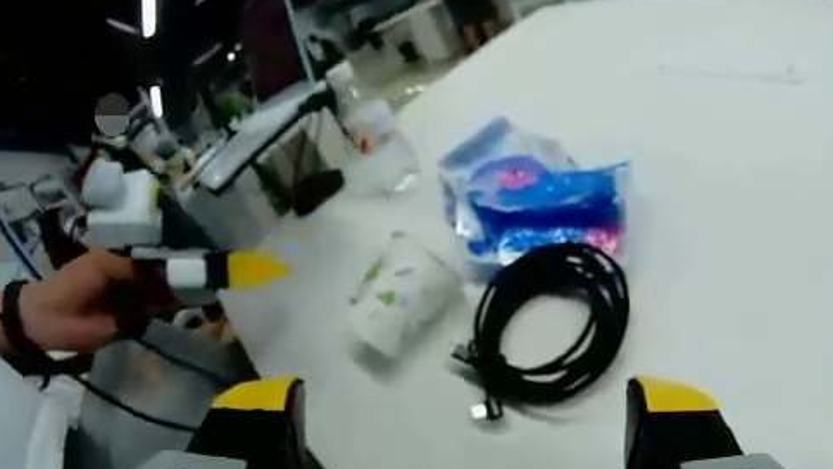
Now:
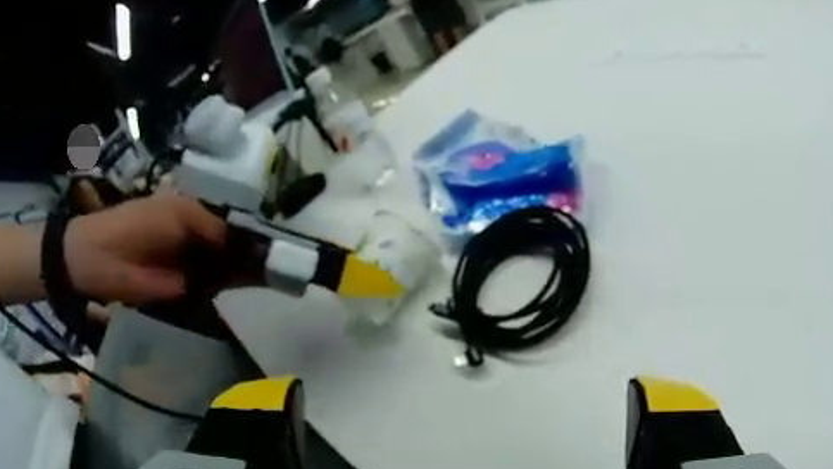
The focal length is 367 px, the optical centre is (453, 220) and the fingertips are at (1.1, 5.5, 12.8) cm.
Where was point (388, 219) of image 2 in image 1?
[407, 244]
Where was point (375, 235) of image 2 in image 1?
[391, 260]
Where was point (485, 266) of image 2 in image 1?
[511, 304]
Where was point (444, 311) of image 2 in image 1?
[463, 355]
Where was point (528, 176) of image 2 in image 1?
[566, 207]
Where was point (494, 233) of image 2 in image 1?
[523, 268]
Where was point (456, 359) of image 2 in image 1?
[473, 408]
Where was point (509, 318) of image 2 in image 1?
[535, 372]
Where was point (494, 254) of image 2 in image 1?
[522, 291]
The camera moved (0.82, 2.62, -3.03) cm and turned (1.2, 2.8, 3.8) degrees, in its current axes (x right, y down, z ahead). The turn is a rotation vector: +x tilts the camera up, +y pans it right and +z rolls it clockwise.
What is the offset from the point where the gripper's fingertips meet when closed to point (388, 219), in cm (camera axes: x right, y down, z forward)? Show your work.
Match in image 1: (407, 244)
Lens distortion: small
Corrected for the turn = (407, 244) rotated by (-1.2, -2.8, -3.8) degrees = (391, 256)
Parallax in y = 256 - 219 = 37 px
Pixels from centre = 256 - 220 = 36 px
Depth = (focal length × move down - pixels from centre × move ahead) / parallax = (367 × 2.62 - 36 × (-3.03)) / 37 = (961.54 - (-109.08)) / 37 = 1070.62 / 37 = 28.9 cm
Right of the camera = (x - centre x) × depth / focal length = (388 - 453) × 28.9 / 367 = -5.1 cm
Down from the camera = (y - centre y) × depth / focal length = (219 - 220) × 28.9 / 367 = -0.1 cm
Offset = (right, down, depth) - fingertips = (-5.1, -0.1, 28.9) - (1.1, 5.5, 12.8) = (-6.2, -5.6, 16.1) cm
Between the fingers? no
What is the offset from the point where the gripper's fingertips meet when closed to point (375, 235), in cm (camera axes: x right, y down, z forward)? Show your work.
Match in image 1: (391, 260)
Lens distortion: small
Corrected for the turn = (391, 260) rotated by (-1.2, -2.8, -3.8) degrees = (375, 273)
Parallax in y = 273 - 235 = 38 px
Pixels from centre = 273 - 220 = 53 px
Depth = (focal length × move down - pixels from centre × move ahead) / parallax = (367 × 2.62 - 53 × (-3.03)) / 38 = (961.54 - (-160.59)) / 38 = 1122.13 / 38 = 29.5 cm
Right of the camera = (x - centre x) × depth / focal length = (375 - 453) × 29.5 / 367 = -6.3 cm
Down from the camera = (y - centre y) × depth / focal length = (235 - 220) × 29.5 / 367 = 1.2 cm
Offset = (right, down, depth) - fingertips = (-6.3, 1.2, 29.5) - (1.1, 5.5, 12.8) = (-7.4, -4.3, 16.7) cm
Between the fingers? no
